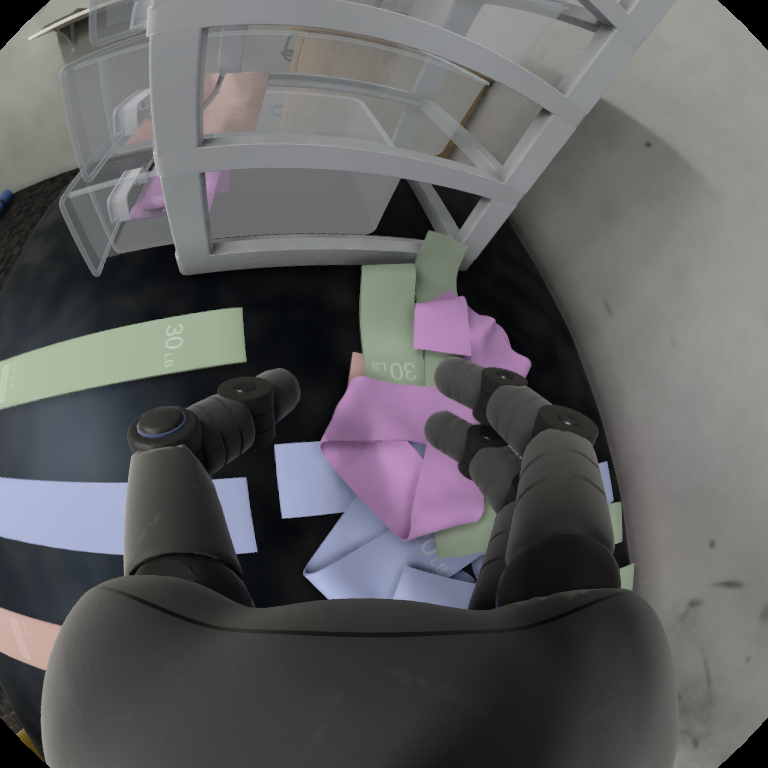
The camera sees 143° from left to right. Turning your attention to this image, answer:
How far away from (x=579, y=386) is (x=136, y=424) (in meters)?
0.40

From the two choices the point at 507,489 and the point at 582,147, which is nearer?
the point at 507,489

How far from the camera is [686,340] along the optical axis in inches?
8.68

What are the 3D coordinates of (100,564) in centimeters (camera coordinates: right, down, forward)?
(-19.5, 12.4, 11.9)

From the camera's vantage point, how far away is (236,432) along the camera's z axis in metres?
0.10

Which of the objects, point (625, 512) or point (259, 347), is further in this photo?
point (625, 512)

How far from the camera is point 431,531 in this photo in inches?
7.12

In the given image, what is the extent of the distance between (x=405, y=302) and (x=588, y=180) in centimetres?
34.9

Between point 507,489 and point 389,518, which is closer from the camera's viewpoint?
point 507,489

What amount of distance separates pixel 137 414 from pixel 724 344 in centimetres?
53.6

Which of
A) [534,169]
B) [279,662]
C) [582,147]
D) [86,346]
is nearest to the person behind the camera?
[279,662]

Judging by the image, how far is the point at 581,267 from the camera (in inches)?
13.83

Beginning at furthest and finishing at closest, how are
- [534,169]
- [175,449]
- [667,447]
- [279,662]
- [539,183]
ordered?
[539,183] > [667,447] > [534,169] > [175,449] > [279,662]

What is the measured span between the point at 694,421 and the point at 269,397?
40.5cm

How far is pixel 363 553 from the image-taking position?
0.18m

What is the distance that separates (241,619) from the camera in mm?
28

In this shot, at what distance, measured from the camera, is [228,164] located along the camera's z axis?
0.475 feet

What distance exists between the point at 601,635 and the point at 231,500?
200 mm

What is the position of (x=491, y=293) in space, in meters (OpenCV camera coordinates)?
(0.124, -0.104, 0.329)

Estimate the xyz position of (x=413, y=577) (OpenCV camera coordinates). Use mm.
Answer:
(19, 123, 167)

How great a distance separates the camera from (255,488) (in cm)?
18.1

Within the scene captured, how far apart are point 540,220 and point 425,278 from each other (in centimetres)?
28.6

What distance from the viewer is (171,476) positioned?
62 millimetres
